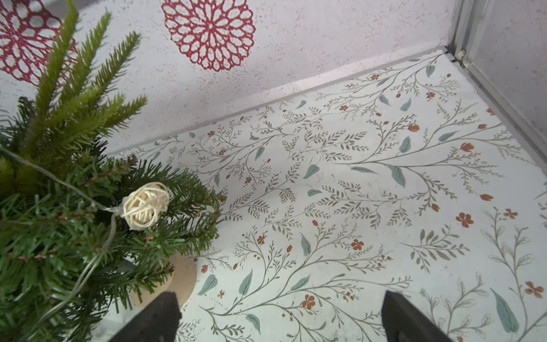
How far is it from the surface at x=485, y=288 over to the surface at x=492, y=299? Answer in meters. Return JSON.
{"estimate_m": 0.010}
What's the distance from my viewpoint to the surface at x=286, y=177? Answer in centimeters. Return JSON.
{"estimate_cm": 39.9}
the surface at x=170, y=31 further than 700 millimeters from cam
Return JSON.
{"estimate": false}
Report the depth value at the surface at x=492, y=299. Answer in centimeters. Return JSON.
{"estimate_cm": 22.2}
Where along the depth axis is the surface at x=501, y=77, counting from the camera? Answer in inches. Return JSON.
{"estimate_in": 15.4}
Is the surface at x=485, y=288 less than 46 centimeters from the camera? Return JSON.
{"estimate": true}
